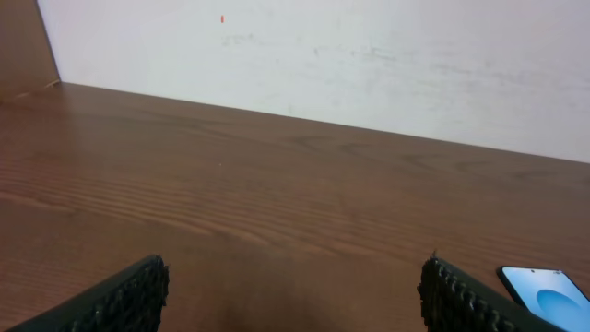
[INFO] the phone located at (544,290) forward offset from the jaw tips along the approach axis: 145 millimeters
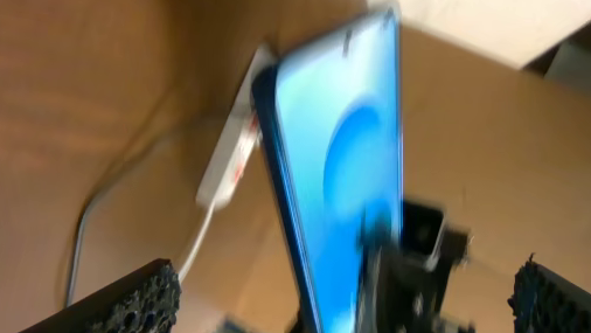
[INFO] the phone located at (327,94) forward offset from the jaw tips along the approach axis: 45 millimeters
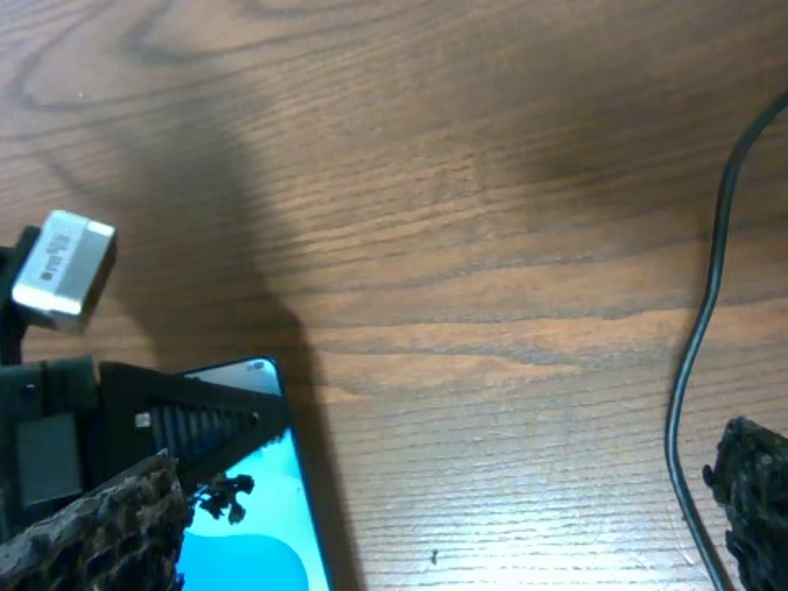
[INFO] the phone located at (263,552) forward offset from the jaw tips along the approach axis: 105 millimeters
